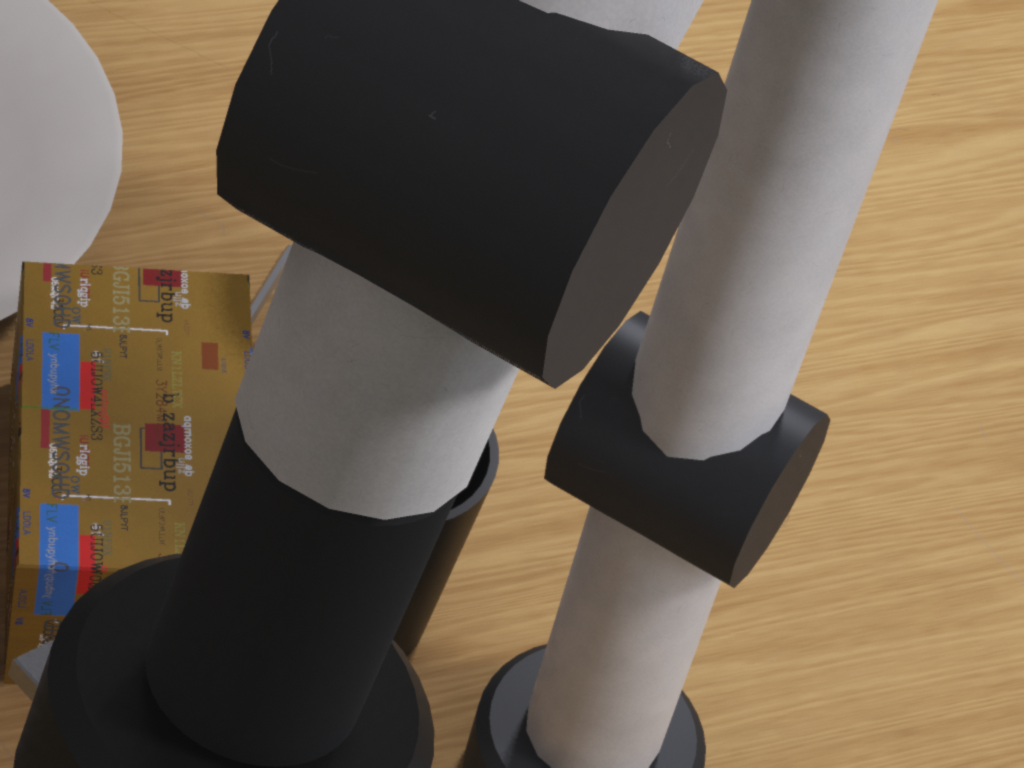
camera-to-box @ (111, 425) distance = 113.5cm
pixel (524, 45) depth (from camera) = 54.8cm
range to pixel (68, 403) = 113.8cm
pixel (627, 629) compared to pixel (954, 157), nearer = pixel (627, 629)
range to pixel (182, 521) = 111.4cm
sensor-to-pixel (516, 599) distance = 120.2cm
